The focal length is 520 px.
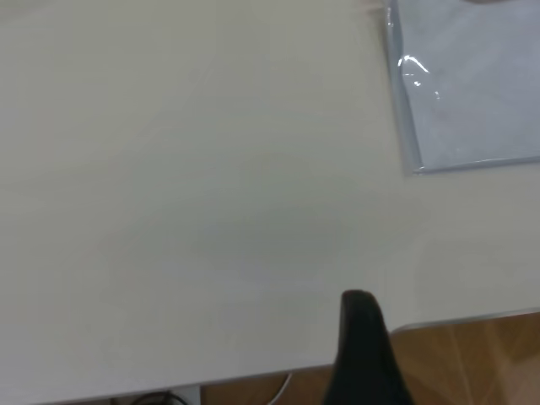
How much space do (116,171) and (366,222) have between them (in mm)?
243

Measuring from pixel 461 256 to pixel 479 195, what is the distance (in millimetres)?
65

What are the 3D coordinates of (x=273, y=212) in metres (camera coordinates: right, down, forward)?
(-0.002, 0.003, 0.481)

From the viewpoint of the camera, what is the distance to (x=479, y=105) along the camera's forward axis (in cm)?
52.8

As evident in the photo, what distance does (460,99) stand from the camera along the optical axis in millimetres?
531

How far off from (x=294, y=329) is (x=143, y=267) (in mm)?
144

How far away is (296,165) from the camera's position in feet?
1.65

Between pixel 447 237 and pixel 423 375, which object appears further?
pixel 423 375

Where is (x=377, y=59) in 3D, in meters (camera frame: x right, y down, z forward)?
(0.108, -0.159, 0.553)

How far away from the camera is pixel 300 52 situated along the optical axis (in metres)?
0.56

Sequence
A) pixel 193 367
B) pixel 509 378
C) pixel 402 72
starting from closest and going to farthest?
1. pixel 193 367
2. pixel 402 72
3. pixel 509 378

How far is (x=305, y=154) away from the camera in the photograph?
0.51 meters

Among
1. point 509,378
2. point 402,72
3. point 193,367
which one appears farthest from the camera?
point 509,378

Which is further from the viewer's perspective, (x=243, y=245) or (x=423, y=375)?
(x=423, y=375)

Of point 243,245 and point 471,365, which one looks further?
point 471,365

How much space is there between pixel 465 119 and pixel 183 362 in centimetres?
35.5

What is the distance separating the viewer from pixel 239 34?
57.0cm

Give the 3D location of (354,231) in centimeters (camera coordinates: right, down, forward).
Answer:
(7.2, 2.1, 47.2)

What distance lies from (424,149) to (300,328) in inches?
8.44

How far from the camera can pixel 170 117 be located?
20.71 inches

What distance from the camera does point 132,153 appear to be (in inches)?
20.04

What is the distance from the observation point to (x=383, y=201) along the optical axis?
19.08 inches

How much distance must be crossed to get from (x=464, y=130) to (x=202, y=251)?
11.17 inches
